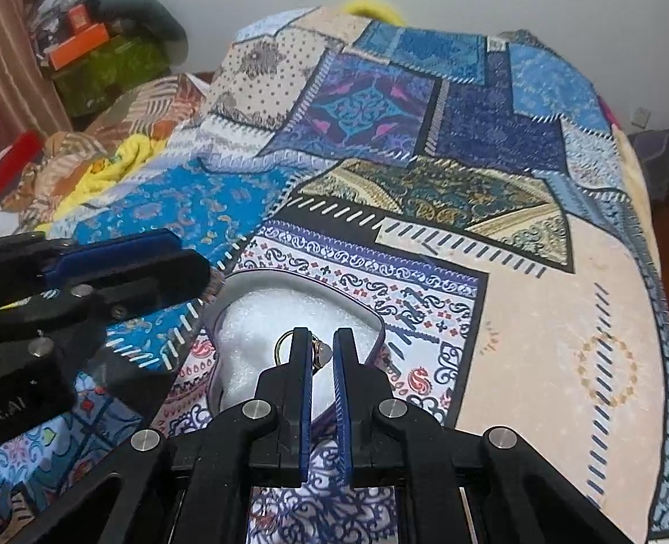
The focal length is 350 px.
**Question:** Is the spot at (490, 121) or the spot at (366, 422) the nearer one? Reply in plain English.
**Answer:** The nearer to the camera, of the spot at (490, 121) and the spot at (366, 422), is the spot at (366, 422).

**Question:** Give me the range from the camera to the spot at (238, 428). Reply in plain English.
**Answer:** The spot at (238, 428) sits 7.1 centimeters from the camera.

**Question:** From where this photo was taken, how far away is the spot at (467, 244)? Reply in plain English.
**Answer:** The depth of the spot at (467, 244) is 24.9 centimeters.

